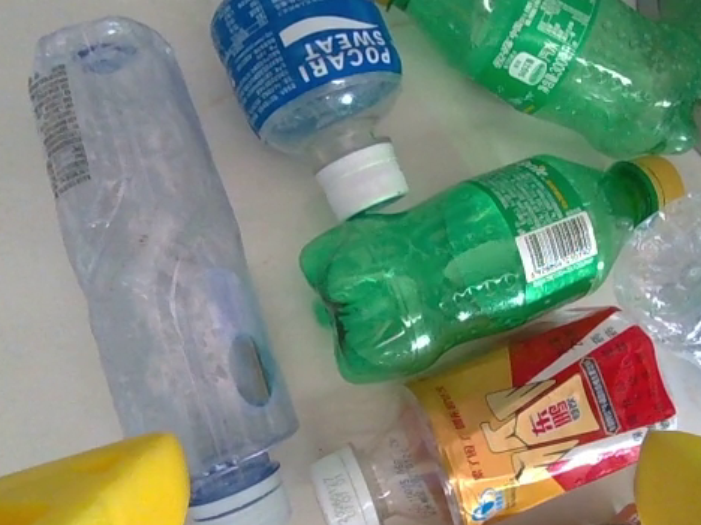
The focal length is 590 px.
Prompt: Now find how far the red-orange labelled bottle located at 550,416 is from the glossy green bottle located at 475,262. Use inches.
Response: Approx. 2.3 in

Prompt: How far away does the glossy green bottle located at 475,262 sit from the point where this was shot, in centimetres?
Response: Approx. 20.1 cm

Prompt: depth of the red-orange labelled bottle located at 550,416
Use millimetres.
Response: Approx. 198 mm

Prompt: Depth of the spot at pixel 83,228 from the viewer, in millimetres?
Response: Approx. 192 mm

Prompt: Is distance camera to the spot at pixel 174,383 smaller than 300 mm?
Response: Yep

